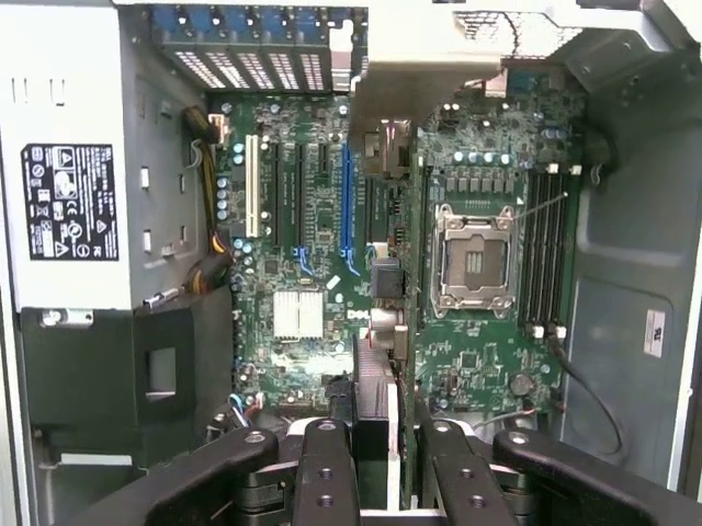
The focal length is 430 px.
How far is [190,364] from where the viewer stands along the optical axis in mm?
278

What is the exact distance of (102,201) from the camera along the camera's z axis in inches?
9.41

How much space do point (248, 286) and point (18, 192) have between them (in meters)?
0.189

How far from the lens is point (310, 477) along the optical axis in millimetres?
85

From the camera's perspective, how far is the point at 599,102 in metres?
0.357

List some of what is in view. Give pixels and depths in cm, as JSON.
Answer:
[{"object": "gpu", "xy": [374, 385], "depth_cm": 13.3}, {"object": "motherboard", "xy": [318, 219], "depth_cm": 38.5}]

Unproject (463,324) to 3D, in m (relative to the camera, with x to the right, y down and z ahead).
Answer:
(0.105, 0.052, 0.399)

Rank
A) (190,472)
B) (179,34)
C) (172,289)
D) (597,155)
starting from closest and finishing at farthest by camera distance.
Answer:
1. (190,472)
2. (179,34)
3. (172,289)
4. (597,155)

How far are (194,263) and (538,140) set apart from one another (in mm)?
308

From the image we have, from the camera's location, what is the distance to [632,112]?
0.319m

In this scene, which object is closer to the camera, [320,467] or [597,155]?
[320,467]

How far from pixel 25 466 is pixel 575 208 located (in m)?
0.454

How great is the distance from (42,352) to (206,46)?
20.8 centimetres

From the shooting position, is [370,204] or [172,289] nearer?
[172,289]

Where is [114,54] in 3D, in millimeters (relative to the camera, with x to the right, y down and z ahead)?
(-126, -115, 229)

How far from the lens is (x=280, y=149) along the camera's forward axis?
36.9 centimetres

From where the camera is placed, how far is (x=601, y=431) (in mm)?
343

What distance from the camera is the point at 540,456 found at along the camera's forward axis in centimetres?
9.5
